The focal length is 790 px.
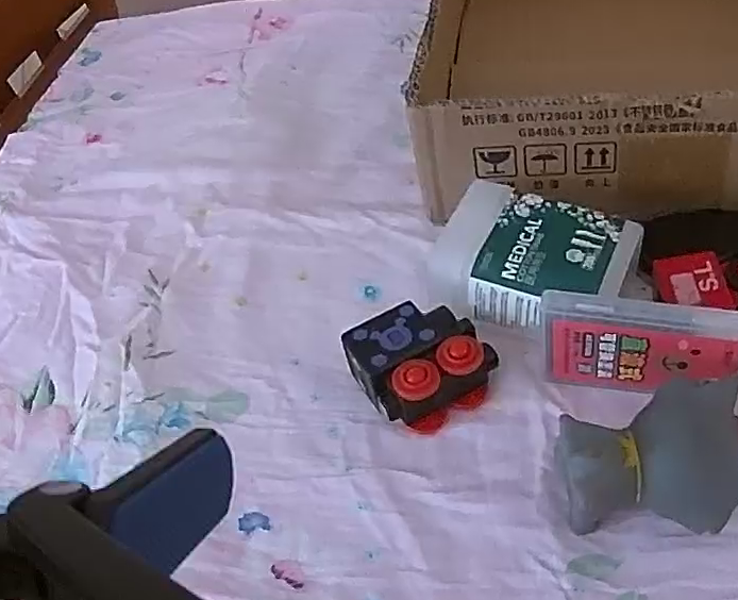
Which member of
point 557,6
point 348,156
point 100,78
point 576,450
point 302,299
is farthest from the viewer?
point 100,78

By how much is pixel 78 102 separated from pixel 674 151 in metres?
0.424

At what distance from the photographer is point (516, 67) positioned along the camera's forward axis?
479mm

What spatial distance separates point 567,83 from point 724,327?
0.763 feet

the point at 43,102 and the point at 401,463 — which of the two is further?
the point at 43,102

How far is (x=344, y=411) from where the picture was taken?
0.344 metres

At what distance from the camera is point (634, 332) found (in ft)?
0.954

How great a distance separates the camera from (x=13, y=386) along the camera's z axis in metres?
0.380

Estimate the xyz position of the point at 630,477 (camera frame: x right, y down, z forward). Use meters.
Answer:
(0.090, 0.063, 0.262)

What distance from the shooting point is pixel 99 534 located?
0.286 ft

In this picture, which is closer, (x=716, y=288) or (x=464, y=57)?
(x=716, y=288)

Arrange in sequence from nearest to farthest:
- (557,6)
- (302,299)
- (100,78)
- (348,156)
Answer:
(302,299) < (348,156) < (557,6) < (100,78)

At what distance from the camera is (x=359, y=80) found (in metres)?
0.511

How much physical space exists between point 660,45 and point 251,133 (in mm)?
272

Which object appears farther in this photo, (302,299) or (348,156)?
(348,156)

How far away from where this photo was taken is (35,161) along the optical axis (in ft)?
1.670

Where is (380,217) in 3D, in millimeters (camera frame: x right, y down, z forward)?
(6, -44, 420)

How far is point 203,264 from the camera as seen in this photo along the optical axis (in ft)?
1.360

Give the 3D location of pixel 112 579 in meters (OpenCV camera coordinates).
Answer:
(-0.028, 0.030, 0.079)

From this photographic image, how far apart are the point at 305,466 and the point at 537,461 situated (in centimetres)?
9.6

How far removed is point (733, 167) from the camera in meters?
0.350

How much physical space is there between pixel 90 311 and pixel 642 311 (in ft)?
0.907

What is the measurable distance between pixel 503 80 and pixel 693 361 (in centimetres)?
24.3
